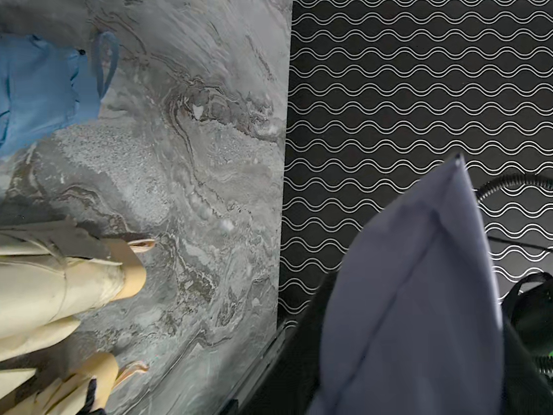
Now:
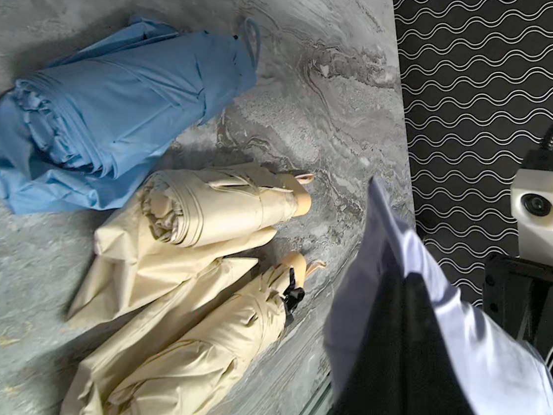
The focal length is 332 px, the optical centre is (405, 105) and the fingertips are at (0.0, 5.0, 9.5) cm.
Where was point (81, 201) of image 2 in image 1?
out of view
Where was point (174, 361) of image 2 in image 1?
out of view
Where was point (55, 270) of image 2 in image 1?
out of view
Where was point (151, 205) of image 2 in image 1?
out of view
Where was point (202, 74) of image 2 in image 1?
[13, 92]
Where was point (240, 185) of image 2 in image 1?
[34, 255]
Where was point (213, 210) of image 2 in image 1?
out of view
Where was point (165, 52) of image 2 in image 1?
out of view
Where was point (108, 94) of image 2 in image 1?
out of view
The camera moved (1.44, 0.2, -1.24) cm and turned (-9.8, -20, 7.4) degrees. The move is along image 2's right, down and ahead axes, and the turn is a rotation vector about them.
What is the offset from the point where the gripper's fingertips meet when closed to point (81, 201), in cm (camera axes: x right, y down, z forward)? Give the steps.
Match in image 1: out of view, so can't triangulate
Depth: about 20.7 cm
Right of the camera: about -20.2 cm
Down from the camera: about 5.7 cm
Offset = (right, down, depth) - fingertips = (-20.2, 5.7, 20.7) - (0.0, 5.0, 9.5) = (-20.2, 0.7, 11.2) cm
If I closed now, would that point be between the fingertips? no
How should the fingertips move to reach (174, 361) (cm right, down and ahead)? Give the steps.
Match in image 1: out of view, so can't triangulate
Depth: about 24.4 cm
Right of the camera: about -17.0 cm
Down from the camera: about 17.7 cm
Offset = (right, down, depth) - fingertips = (-17.0, 17.7, 24.4) - (0.0, 5.0, 9.5) = (-17.0, 12.7, 14.9) cm
If I closed now, would that point be between the fingertips? no
